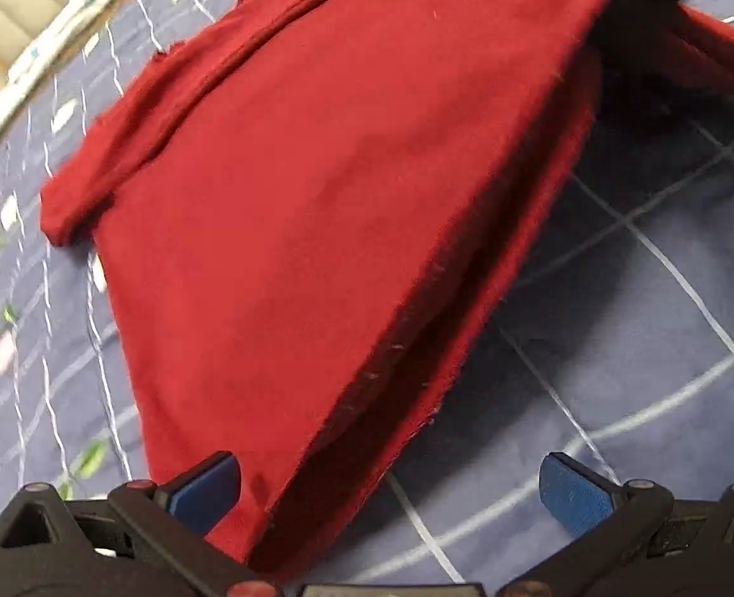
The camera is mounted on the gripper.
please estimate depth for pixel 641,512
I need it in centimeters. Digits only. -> 7.4
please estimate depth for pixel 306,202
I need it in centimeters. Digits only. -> 23.2
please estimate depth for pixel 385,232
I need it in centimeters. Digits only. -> 19.6
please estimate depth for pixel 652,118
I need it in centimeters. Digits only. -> 18.4
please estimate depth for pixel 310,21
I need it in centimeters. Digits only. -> 33.4
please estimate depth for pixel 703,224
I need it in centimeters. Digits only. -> 15.6
